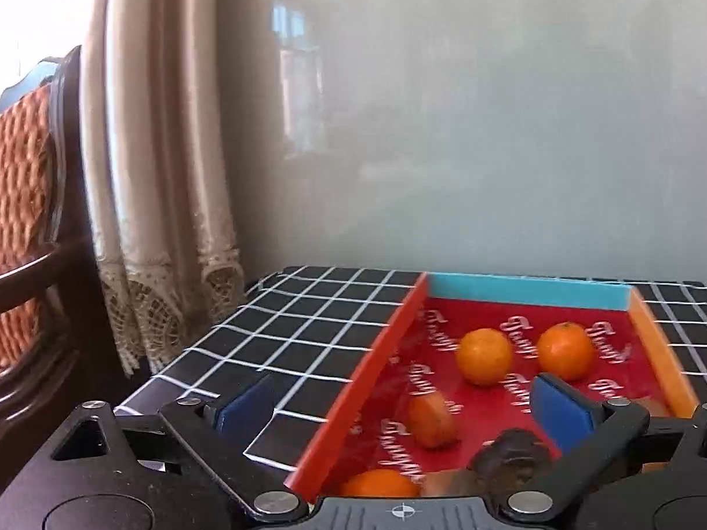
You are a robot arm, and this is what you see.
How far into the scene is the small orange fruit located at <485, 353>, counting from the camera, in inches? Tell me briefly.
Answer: Roughly 11.0 inches from the viewpoint.
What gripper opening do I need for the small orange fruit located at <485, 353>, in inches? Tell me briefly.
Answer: Probably around 1.5 inches.
